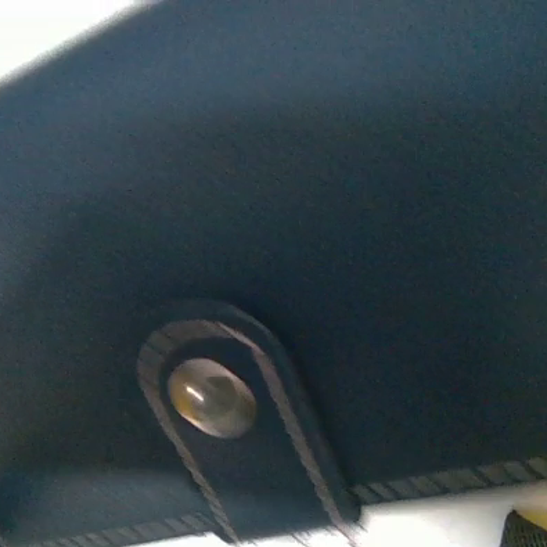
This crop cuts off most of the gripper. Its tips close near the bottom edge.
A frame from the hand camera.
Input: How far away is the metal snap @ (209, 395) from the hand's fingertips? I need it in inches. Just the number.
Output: 1.2
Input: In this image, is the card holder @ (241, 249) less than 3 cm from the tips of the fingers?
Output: No
